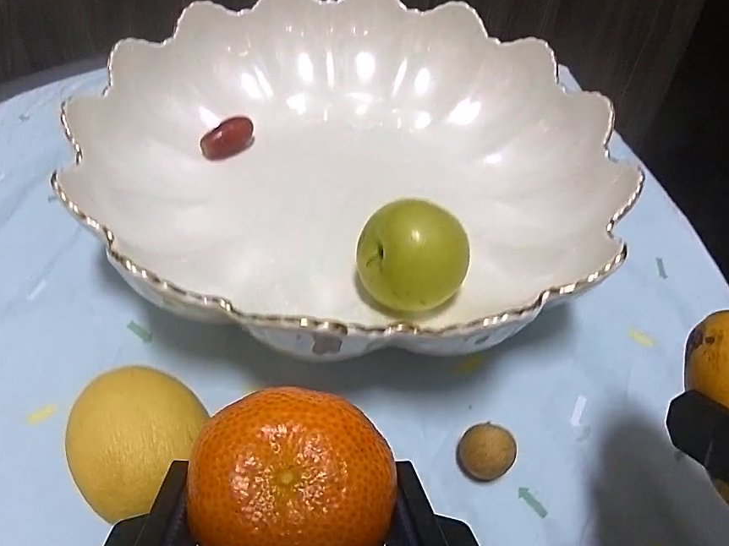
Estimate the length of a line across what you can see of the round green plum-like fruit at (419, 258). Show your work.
Physical span ≈ 4.7 cm
Edges: (356, 258), (469, 258)
Span in the image = 469 - 356 = 113 px
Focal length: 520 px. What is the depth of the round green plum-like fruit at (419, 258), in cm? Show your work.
Depth = focal length × physical span / span in the image = 520 × 4.7 / 113 = 21.6 cm
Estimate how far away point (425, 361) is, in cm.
22.3
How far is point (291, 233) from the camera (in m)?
0.257
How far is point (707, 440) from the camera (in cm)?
11.0
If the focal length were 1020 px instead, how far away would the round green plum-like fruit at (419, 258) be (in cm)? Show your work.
Depth = focal length × physical span / span in the image = 1020 × 4.7 / 113 = 42.4 cm
